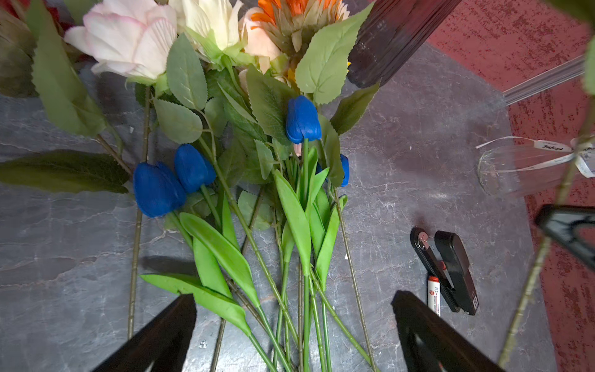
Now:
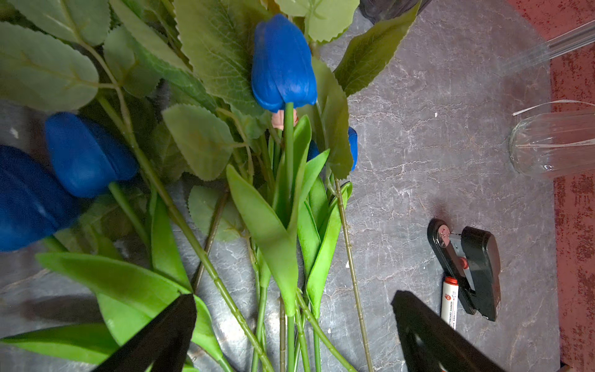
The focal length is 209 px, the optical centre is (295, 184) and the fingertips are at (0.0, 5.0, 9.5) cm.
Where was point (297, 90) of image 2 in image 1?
[311, 132]
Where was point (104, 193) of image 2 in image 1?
[196, 191]
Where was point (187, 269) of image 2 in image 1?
[238, 244]
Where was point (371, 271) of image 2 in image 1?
[365, 264]
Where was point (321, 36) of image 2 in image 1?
[322, 101]
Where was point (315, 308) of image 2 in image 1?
[322, 283]
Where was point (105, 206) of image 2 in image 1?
[195, 198]
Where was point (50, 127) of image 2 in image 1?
[180, 151]
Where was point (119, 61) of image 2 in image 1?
[210, 117]
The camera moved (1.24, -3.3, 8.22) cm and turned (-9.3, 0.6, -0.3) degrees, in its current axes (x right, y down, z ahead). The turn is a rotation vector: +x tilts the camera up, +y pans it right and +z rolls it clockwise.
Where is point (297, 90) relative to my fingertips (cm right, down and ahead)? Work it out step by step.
Match in image 1: (311, 132)
Lens distortion: small
With the camera's turn undone = (311, 132) rotated by (9.3, -0.6, 0.3) degrees = (310, 94)
Disparity in x = 310 - 297 = 13 px
Pixels from centre = 310 - 295 = 15 px
Depth = (focal length × move right - pixels from centre × move ahead) / disparity = (209 × 1.24 - 15 × 8.22) / 13 = (259.16 - 123.3) / 13 = 135.86 / 13 = 10.5 cm
Right of the camera ≈ 0.1 cm
Down from the camera ≈ -4.4 cm
Offset = (right, down, depth) - fingertips = (0.1, -4.4, 10.5) - (0.0, 5.0, 9.5) = (0.1, -9.4, 1.0) cm
Is that point where the fingertips would close? no
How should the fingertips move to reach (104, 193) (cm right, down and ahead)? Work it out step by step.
Match in image 1: (196, 191)
Lens distortion: small
With the camera's turn undone = (196, 191) rotated by (9.3, -0.6, 0.3) degrees = (193, 156)
Disparity in x = 193 - 104 = 89 px
Pixels from centre = 193 - 295 = -102 px
Depth = (focal length × move right - pixels from centre × move ahead) / disparity = (209 × 1.24 - (-102) × 8.22) / 89 = (259.16 - (-838.44)) / 89 = 1097.6 / 89 = 12.3 cm
Right of the camera = (x - centre x) × depth / focal length = (104 - 295) × 12.3 / 209 = -11.2 cm
Down from the camera = (y - centre y) × depth / focal length = (193 - 184) × 12.3 / 209 = 0.5 cm
Offset = (right, down, depth) - fingertips = (-11.2, 0.5, 12.3) - (0.0, 5.0, 9.5) = (-11.2, -4.5, 2.8) cm
Is that point where the fingertips would close? no
